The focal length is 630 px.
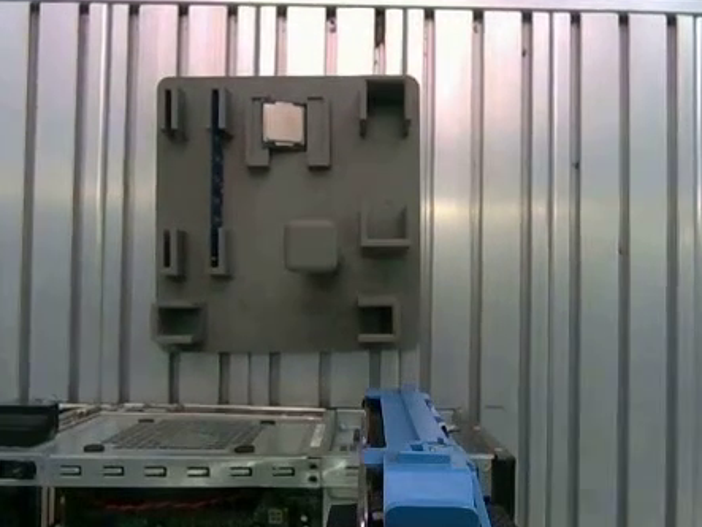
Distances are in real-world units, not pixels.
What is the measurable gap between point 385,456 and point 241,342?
1.194 ft

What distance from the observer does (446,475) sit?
12.9cm

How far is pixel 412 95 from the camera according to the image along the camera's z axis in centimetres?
50.3

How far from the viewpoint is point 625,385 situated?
492 millimetres

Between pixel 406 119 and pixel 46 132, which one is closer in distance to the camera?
pixel 406 119

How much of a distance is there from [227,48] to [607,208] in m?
0.334

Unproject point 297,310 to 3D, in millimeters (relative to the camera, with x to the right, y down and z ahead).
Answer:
(-42, 38, 494)

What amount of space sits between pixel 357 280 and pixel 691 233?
27.4 cm

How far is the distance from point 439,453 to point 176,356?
395 mm

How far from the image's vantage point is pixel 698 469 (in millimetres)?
485

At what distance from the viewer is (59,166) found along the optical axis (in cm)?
51.4

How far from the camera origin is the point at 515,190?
0.505 m

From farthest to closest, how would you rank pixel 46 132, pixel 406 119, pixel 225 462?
pixel 46 132 → pixel 406 119 → pixel 225 462

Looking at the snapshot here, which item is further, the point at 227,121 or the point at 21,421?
the point at 227,121

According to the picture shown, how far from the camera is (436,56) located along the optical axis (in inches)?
20.28

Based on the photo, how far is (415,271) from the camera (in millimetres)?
493

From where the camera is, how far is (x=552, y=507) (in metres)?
0.486

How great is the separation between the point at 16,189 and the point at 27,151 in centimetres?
3.2

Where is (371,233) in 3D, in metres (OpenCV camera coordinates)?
(0.016, -0.023, 0.492)

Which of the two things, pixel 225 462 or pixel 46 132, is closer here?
pixel 225 462

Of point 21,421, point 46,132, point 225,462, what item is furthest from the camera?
point 46,132

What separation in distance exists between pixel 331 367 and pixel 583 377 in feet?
0.661

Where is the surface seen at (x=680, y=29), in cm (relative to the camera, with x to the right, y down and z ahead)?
(27.1, -19.3, 51.2)
